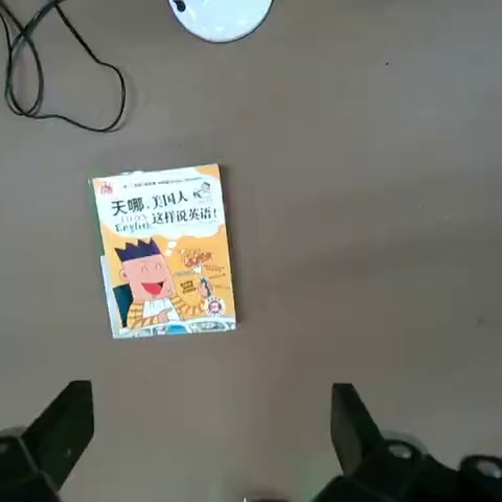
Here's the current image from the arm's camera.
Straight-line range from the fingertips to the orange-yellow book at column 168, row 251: 43.2 cm.
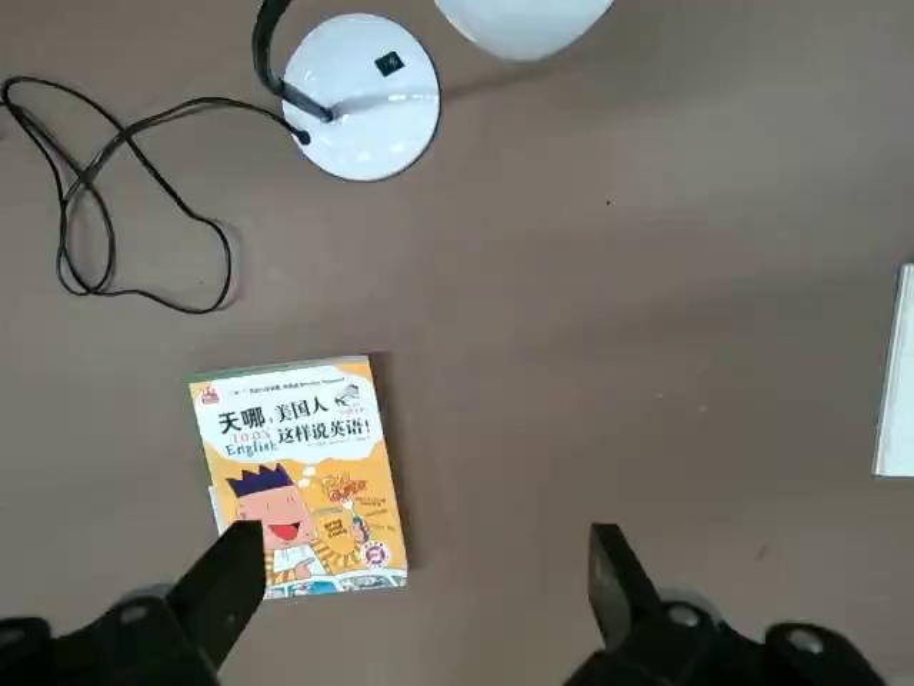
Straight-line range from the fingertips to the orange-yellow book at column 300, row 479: 42.0 cm.
